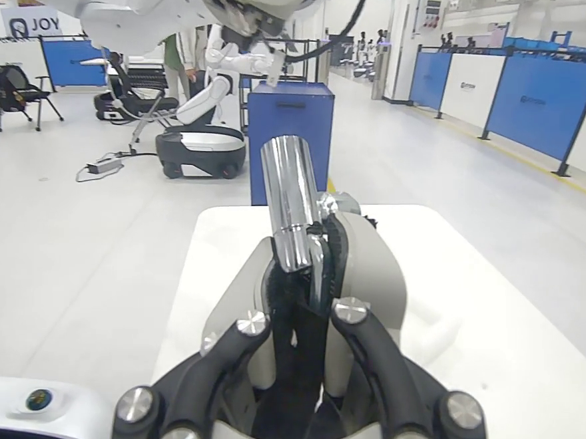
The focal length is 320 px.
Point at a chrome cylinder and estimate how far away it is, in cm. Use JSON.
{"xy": [286, 161], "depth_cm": 11.6}
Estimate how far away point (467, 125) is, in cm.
497.0
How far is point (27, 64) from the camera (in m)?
4.48
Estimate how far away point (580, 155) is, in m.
3.03
